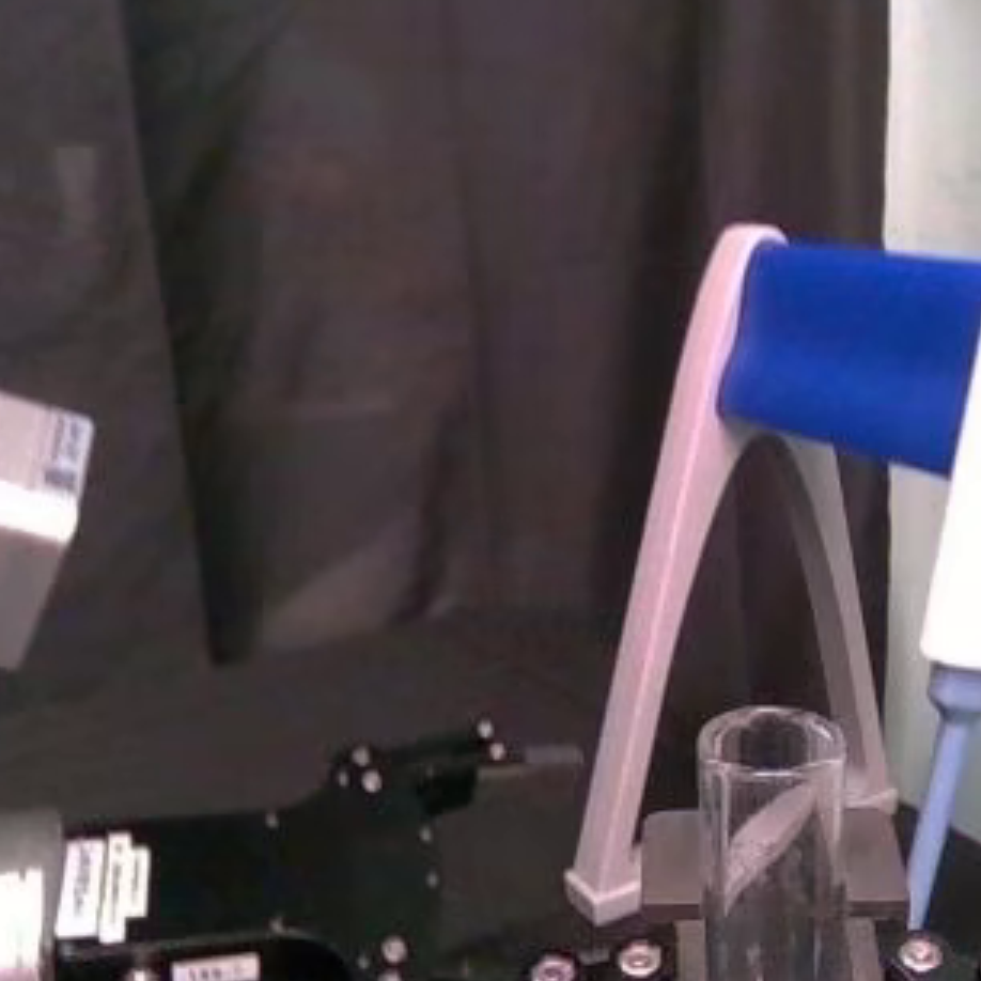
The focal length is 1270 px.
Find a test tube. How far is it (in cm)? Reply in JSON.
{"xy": [767, 921], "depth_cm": 14.2}
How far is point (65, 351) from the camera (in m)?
0.676
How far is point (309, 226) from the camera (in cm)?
74.0
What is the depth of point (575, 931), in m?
0.513
